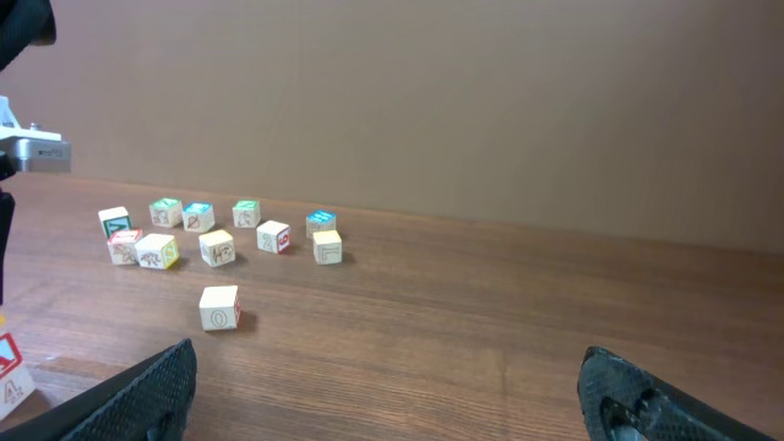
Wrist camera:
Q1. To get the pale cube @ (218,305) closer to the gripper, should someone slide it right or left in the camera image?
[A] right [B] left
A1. A

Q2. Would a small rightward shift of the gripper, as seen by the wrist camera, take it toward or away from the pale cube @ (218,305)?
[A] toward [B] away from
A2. B

